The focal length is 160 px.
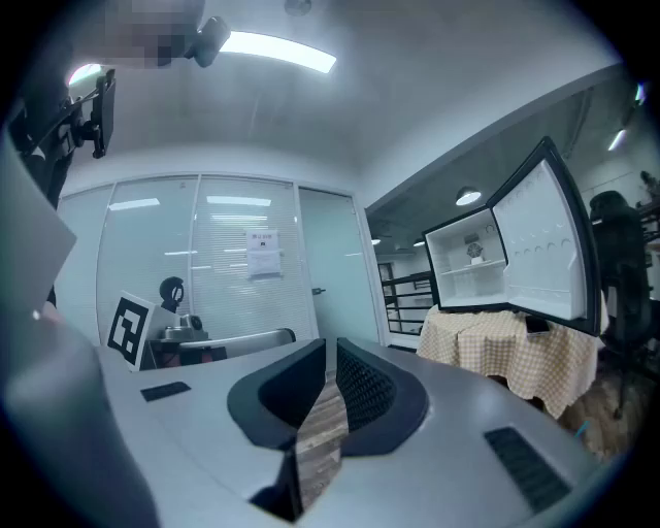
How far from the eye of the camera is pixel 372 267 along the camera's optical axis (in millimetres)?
2137

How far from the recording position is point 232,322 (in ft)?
4.011

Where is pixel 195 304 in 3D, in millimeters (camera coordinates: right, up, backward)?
(-1177, -362, -1103)

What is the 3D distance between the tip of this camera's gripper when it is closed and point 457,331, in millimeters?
680

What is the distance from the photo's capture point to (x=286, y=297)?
4.946 feet

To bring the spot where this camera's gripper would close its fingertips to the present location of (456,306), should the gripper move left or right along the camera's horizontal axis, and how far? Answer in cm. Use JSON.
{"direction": "right", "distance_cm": 66.6}

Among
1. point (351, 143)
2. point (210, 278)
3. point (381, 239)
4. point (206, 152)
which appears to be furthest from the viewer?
point (381, 239)

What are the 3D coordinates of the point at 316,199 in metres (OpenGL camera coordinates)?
(-0.181, 0.850, -1.985)

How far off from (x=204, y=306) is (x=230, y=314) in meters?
0.242

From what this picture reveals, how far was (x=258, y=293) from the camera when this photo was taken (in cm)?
138.9

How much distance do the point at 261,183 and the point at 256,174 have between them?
12.3cm

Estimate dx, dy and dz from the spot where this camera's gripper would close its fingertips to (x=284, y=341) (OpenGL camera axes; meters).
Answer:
(-0.040, -0.027, -0.040)

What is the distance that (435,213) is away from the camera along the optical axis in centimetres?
359.5

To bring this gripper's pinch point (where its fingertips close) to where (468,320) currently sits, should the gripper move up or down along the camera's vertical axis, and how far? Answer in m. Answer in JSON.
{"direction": "down", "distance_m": 0.201}

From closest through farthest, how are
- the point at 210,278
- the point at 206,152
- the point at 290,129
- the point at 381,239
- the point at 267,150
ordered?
the point at 210,278, the point at 206,152, the point at 267,150, the point at 290,129, the point at 381,239

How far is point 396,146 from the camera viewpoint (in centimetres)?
178.0

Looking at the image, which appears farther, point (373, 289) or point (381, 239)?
point (381, 239)

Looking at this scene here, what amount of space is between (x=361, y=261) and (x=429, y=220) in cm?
304.1

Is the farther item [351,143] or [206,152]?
[351,143]

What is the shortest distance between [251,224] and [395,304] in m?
2.828

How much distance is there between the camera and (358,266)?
2082 millimetres

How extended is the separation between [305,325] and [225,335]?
773mm

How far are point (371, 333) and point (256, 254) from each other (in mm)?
1719

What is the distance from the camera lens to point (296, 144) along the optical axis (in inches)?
79.56

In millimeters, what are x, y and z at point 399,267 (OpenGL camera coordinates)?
(1954, -114, -4161)

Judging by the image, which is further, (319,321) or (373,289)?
(373,289)

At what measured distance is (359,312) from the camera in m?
1.938
